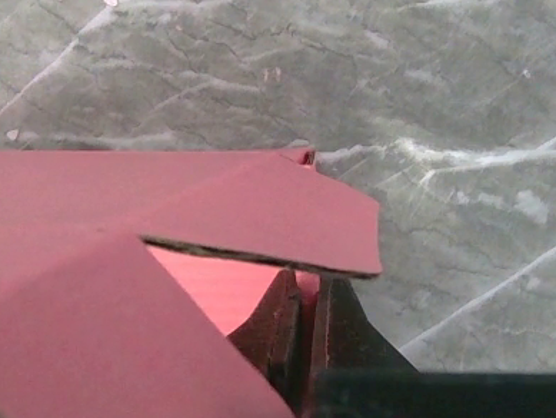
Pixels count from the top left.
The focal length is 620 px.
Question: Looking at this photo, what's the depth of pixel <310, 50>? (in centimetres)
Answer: 14

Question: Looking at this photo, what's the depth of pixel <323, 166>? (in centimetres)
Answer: 15

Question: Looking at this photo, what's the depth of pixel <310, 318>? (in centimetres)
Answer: 11

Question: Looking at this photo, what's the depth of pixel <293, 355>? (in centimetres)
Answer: 9

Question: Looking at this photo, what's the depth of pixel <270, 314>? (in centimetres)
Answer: 11

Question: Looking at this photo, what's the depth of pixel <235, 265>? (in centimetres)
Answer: 16

